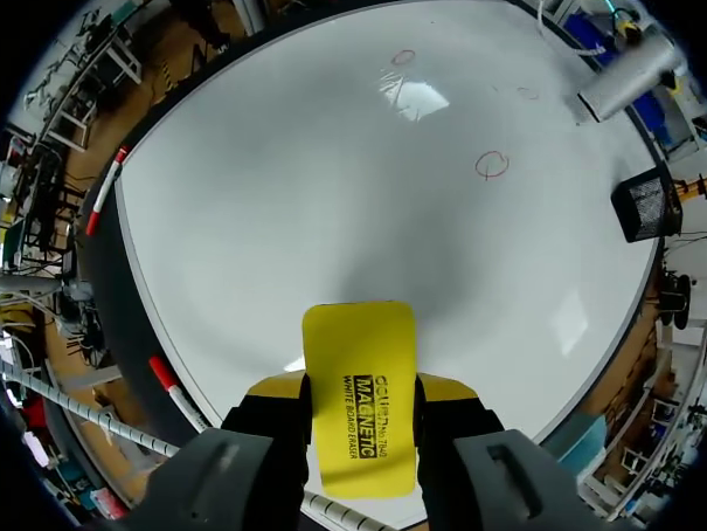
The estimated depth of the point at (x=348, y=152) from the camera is 0.191 m.
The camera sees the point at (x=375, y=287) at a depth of 0.180 m.
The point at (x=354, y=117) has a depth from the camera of 0.195 m.
